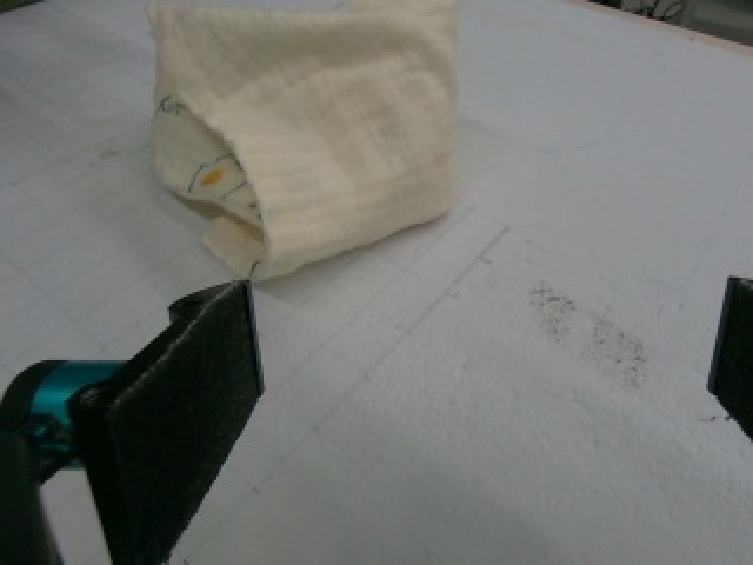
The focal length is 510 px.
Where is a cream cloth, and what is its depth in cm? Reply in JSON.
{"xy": [304, 118], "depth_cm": 20.4}
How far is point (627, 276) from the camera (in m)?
0.21
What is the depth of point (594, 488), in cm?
15.3
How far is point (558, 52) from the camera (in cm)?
34.7
